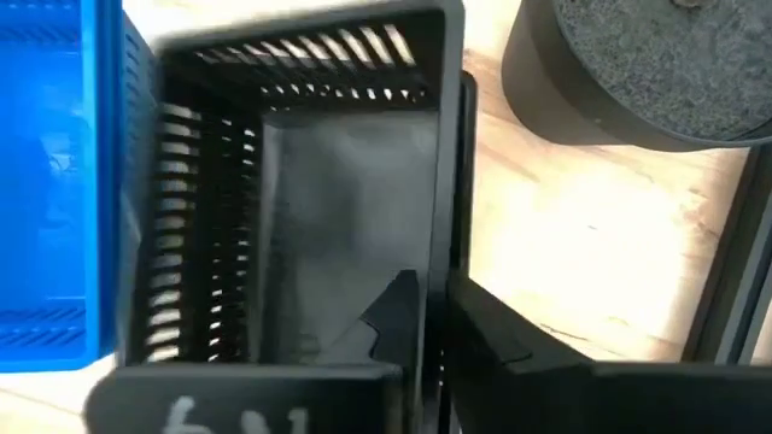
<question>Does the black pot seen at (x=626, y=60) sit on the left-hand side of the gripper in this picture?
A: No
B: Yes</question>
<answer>A</answer>
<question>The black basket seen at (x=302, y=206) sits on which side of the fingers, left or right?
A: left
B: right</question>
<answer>A</answer>
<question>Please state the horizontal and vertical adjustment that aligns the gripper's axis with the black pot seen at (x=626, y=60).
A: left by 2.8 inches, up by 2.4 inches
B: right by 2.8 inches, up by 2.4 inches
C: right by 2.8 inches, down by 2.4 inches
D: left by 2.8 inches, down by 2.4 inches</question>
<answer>B</answer>
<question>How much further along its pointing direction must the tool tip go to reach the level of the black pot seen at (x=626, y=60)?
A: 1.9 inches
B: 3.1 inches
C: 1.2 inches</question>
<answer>A</answer>
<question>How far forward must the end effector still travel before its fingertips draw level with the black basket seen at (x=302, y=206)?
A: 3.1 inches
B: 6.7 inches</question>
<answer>A</answer>
